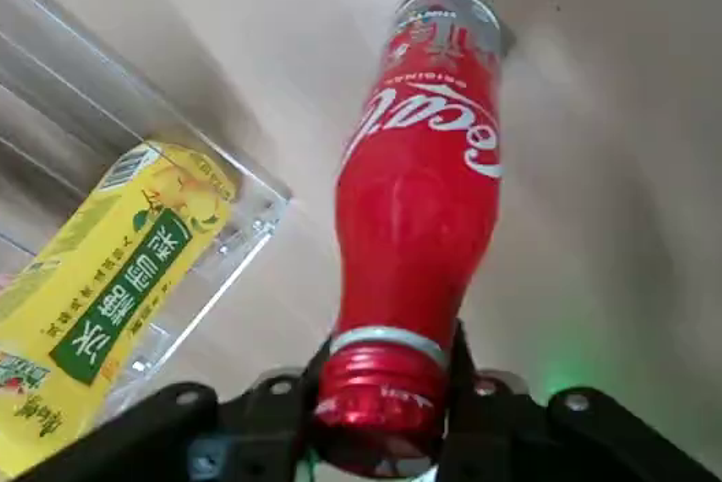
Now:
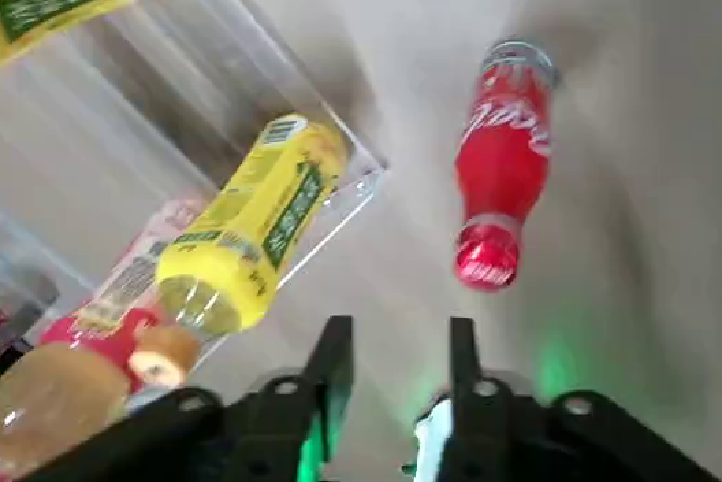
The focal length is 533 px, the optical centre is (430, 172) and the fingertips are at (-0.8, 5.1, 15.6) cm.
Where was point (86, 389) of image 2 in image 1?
out of view
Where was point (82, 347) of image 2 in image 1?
out of view
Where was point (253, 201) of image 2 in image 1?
[50, 285]
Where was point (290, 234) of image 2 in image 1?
[122, 321]
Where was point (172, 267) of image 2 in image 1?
out of view
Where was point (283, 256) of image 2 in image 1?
[107, 357]
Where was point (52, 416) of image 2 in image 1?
out of view
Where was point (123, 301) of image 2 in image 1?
out of view
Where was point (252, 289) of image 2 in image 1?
[28, 428]
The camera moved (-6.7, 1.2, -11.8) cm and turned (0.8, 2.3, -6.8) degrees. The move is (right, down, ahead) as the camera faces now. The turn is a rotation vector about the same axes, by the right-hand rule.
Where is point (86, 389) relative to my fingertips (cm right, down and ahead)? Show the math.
In image 1: out of view, so can't triangulate
Depth ≈ 28.5 cm
Right of the camera ≈ -18.6 cm
Down from the camera ≈ 11.8 cm
From the fingertips = (right, down, depth) - fingertips = (-18.6, 11.8, 28.5) - (-0.8, 5.1, 15.6) = (-17.8, 6.7, 12.9) cm
Between the fingers? no
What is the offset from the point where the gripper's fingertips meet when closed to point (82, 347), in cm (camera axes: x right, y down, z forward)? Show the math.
In image 1: out of view, so can't triangulate
Depth ≈ 29.6 cm
Right of the camera ≈ -19.6 cm
Down from the camera ≈ 9.9 cm
From the fingertips = (right, down, depth) - fingertips = (-19.6, 9.9, 29.6) - (-0.8, 5.1, 15.6) = (-18.8, 4.8, 14.0) cm
Between the fingers? no
